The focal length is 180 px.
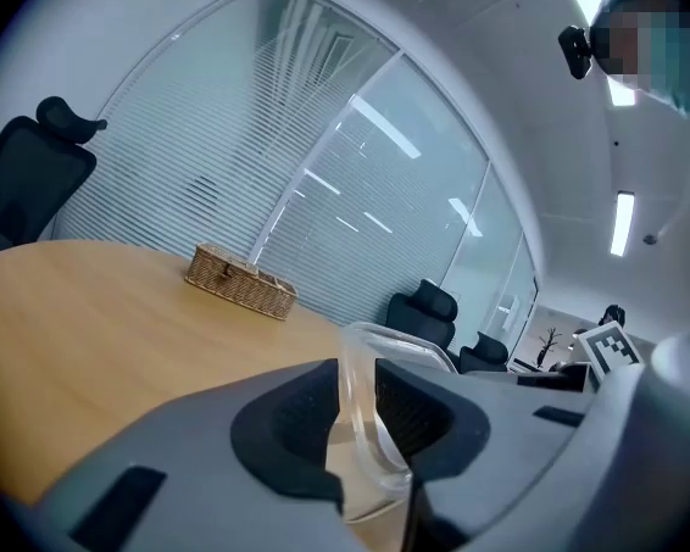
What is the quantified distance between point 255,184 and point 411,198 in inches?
32.10

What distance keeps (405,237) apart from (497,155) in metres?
1.475

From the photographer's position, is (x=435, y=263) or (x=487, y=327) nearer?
(x=435, y=263)

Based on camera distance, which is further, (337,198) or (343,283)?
(343,283)

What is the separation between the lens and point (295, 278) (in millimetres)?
839

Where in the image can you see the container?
[367,412]

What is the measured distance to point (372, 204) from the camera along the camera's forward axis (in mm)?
897

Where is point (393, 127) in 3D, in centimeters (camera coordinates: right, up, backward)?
(25.8, 82.8, -83.1)

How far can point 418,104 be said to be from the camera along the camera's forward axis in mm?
849

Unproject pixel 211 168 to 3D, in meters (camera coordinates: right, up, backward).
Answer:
(-0.549, 0.430, -0.599)

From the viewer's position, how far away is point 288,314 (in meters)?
0.618

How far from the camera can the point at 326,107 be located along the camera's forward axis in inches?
27.32

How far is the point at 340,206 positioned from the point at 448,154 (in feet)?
2.938

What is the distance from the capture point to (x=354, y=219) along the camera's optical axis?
88.2 centimetres

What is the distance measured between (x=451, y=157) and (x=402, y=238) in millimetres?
730

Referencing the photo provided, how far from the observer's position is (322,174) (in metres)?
0.774

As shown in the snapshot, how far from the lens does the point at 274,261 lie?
78.8 centimetres

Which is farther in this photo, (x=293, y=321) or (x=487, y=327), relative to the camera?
(x=487, y=327)
